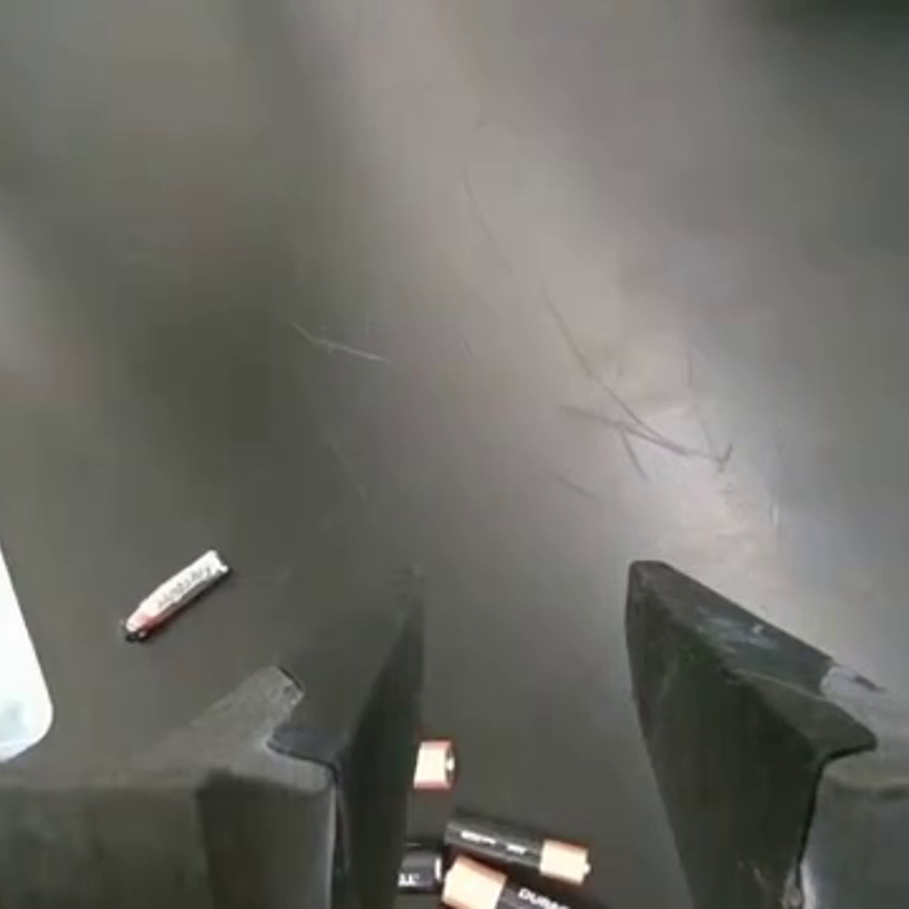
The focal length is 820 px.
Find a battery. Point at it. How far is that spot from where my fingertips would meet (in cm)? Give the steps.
Where the fingertips would meet: pixel (517, 600), depth ≈ 10.9 cm
Battery: pixel (501, 844), depth ≈ 25.0 cm
Forward = object depth − fingertip depth = 25.0 − 10.9 = 14.1 cm
Right of the fingertips ≈ 0.9 cm
Down from the fingertips ≈ 9.9 cm
Distance = √(forward² + right² + down²) = √(14.1² + 0.9² + 9.9²) = 17.3 cm
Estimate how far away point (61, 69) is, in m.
0.401
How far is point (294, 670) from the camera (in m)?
0.074
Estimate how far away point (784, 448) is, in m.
0.273
